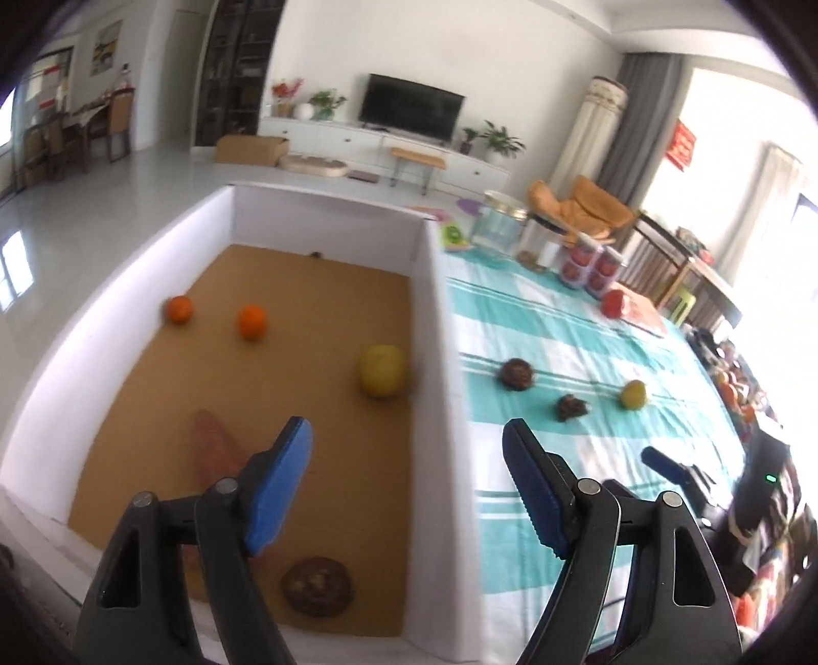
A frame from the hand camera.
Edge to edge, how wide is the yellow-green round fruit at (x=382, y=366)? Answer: 0.043 m
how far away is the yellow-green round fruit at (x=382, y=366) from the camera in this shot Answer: 0.266 m
